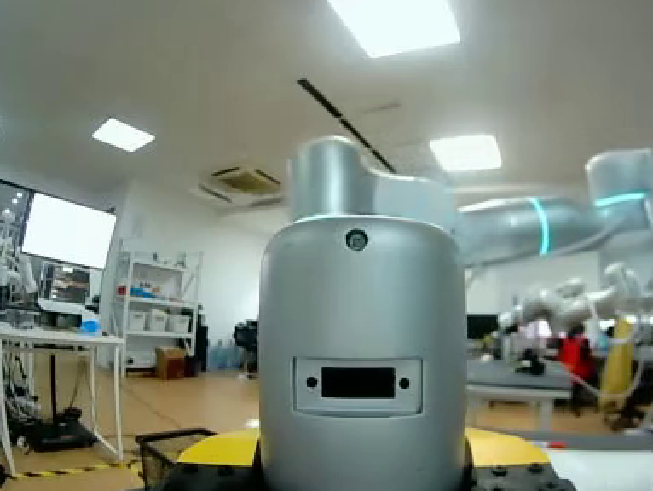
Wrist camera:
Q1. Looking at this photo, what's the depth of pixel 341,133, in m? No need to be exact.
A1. 3.23 meters.

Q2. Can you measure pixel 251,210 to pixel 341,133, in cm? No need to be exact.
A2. 264 centimeters.

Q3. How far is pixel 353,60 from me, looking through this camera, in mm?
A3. 2257 millimeters.

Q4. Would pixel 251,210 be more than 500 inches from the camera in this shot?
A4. No.

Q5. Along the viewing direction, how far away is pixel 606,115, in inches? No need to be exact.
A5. 83 inches.

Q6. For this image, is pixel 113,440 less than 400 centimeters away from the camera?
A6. Yes.

